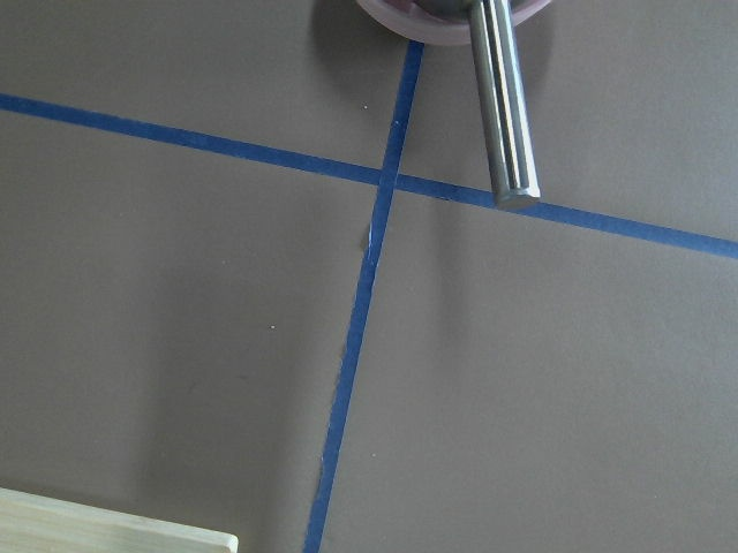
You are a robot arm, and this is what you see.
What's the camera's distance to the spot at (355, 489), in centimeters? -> 32.7
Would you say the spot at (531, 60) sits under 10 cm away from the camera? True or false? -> false
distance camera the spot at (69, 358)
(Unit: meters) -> 0.329
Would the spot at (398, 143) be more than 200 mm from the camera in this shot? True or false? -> true
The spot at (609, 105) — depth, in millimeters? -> 330
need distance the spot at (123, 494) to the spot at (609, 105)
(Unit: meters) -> 0.384
